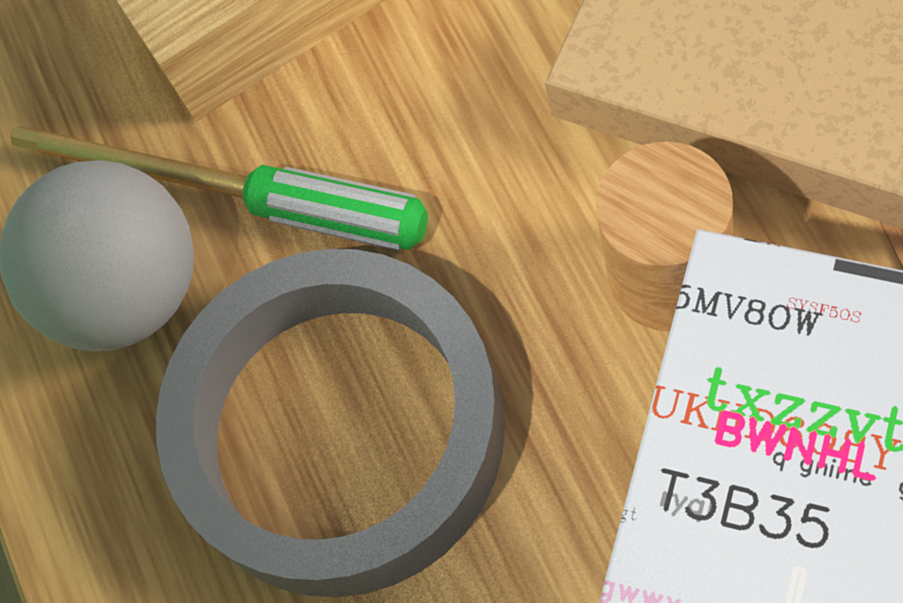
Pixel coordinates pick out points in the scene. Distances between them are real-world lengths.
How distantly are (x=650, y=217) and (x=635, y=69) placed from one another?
65mm

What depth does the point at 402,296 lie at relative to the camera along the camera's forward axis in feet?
1.582

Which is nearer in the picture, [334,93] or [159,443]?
[159,443]

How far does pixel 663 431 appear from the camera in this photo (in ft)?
1.339

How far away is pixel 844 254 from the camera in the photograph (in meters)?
0.491

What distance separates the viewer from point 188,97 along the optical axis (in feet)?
1.735

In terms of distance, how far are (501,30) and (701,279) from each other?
149 millimetres

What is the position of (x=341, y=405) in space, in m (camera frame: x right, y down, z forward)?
(-0.033, 0.031, 0.499)

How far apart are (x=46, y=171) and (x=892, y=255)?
26.9 centimetres

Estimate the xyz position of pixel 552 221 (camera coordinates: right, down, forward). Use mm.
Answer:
(31, -24, 510)

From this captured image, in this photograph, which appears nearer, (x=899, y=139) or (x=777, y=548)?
(x=777, y=548)

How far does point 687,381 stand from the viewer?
0.412 metres

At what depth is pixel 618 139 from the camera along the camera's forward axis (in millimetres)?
516

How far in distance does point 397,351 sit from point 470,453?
2.09 inches

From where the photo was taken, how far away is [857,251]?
491mm

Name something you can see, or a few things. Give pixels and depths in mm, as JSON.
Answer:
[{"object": "screwdriver", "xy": [269, 192], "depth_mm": 510}, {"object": "cylinder", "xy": [657, 224], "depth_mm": 449}]

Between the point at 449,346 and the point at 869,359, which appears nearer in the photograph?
the point at 869,359

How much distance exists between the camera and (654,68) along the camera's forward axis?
49.5 cm
